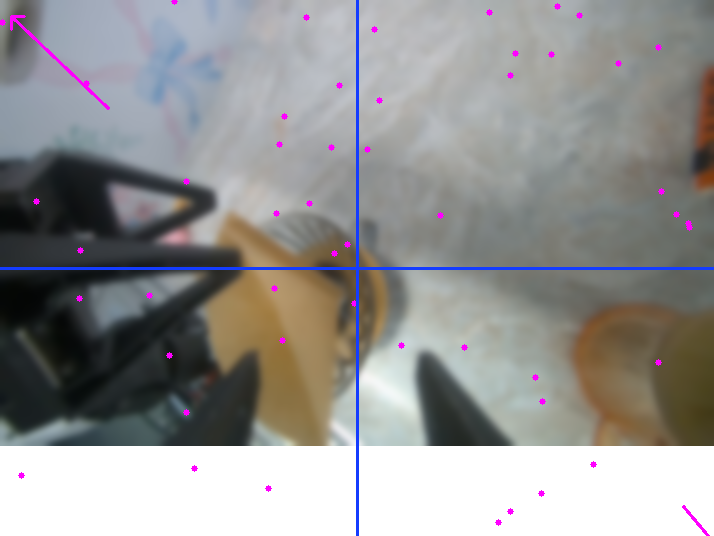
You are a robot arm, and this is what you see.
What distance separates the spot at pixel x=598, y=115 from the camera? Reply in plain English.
Close to 264 millimetres.
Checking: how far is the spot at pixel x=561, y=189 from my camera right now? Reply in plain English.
I'd say 262 millimetres.
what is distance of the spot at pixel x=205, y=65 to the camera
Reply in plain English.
Around 555 millimetres.
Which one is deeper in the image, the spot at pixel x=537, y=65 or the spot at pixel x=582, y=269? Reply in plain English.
The spot at pixel x=537, y=65 is further away.
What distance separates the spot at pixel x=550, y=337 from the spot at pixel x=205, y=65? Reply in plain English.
Close to 729 millimetres.
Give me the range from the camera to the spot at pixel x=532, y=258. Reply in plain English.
259 millimetres.
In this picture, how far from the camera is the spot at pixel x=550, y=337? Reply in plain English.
It's 239 millimetres away.
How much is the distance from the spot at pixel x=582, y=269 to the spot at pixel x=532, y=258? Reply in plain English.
I'd say 40 millimetres.
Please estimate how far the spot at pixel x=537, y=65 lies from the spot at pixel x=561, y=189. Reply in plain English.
About 146 millimetres.
